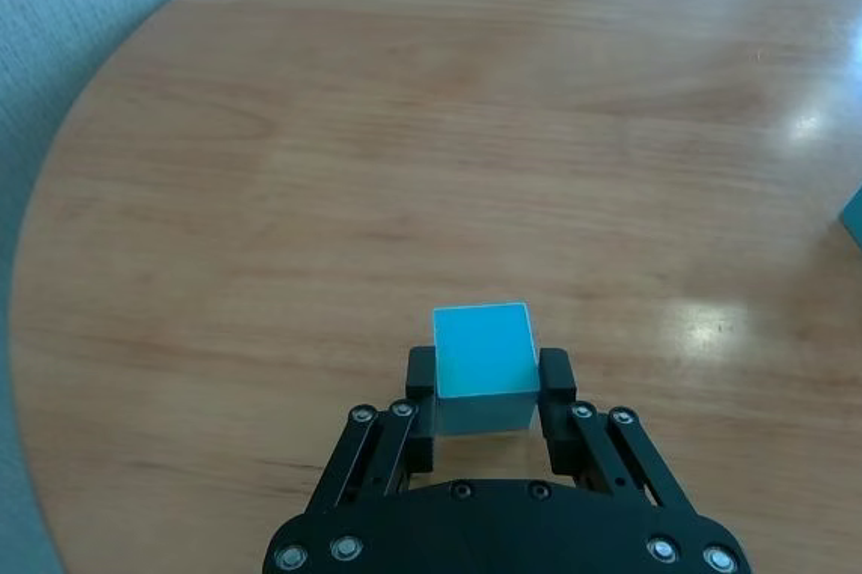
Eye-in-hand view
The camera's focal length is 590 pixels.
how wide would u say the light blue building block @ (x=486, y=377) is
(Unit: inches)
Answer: 1.2in
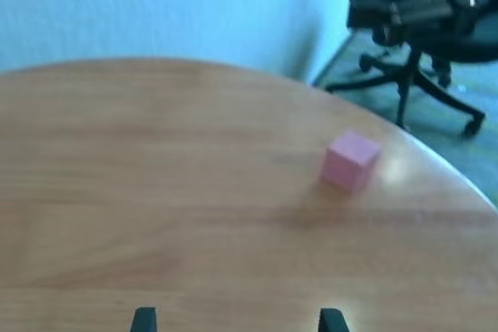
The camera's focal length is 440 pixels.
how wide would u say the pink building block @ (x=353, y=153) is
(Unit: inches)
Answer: 1.5in
